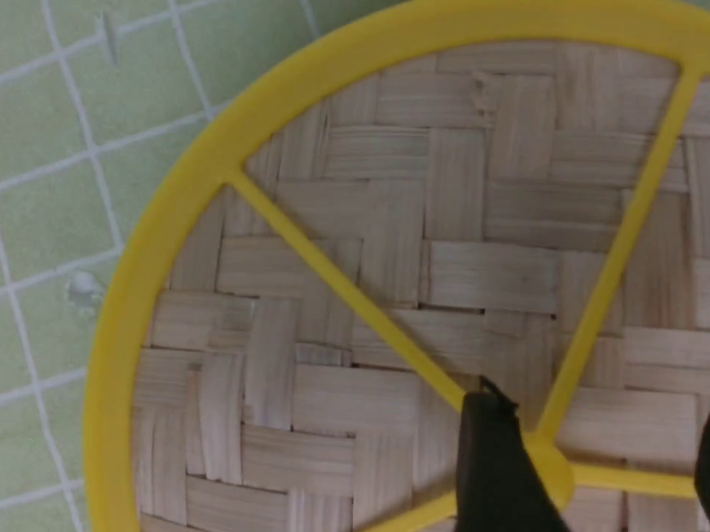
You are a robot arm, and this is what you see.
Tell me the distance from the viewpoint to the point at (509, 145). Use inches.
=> 7.3 in
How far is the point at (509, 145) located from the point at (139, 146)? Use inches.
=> 5.5 in
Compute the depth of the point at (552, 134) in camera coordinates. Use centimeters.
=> 18.5 cm
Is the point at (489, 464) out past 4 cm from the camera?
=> yep
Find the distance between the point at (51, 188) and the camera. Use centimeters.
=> 25.3 cm
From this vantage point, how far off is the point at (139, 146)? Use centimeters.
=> 25.0 cm
